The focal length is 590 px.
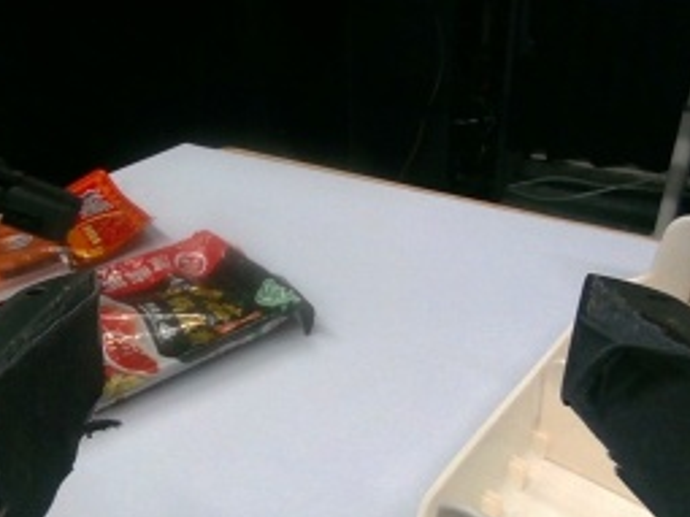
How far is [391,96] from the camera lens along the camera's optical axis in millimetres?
1653

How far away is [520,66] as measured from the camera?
1.659 metres

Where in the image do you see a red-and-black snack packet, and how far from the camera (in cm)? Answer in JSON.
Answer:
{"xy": [190, 309], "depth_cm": 39.3}

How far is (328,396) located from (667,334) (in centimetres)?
28.0

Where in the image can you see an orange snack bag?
(87, 212)

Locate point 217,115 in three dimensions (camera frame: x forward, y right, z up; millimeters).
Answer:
(1708, -377, 420)

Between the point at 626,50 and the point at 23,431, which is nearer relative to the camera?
the point at 23,431

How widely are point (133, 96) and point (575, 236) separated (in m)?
1.245

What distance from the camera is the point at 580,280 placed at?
448 mm

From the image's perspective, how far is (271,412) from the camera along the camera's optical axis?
0.335 metres

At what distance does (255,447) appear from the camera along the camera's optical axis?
12.28 inches

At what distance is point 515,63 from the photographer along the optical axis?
1640 mm

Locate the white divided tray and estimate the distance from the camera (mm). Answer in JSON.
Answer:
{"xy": [499, 493], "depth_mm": 268}

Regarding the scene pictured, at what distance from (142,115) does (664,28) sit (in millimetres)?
1625

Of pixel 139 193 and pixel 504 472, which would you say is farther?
pixel 139 193

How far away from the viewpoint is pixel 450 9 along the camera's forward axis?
155.9 centimetres

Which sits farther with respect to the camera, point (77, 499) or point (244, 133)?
point (244, 133)

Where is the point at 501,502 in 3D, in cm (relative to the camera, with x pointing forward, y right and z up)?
(26.4, 6.8, -10.7)

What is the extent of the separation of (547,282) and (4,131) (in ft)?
3.875

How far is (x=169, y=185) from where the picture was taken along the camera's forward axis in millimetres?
654
